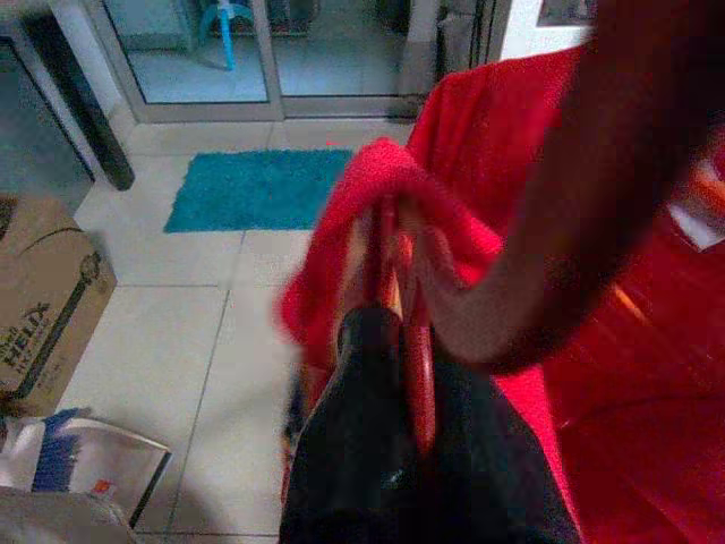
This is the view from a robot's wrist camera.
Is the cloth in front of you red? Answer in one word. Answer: Yes
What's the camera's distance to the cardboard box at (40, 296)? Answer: 32.4 inches.
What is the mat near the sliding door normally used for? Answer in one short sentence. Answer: It is normally used for wiping feet.
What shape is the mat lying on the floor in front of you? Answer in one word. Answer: Rectangular
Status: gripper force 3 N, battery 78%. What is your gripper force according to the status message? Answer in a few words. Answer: 3 N
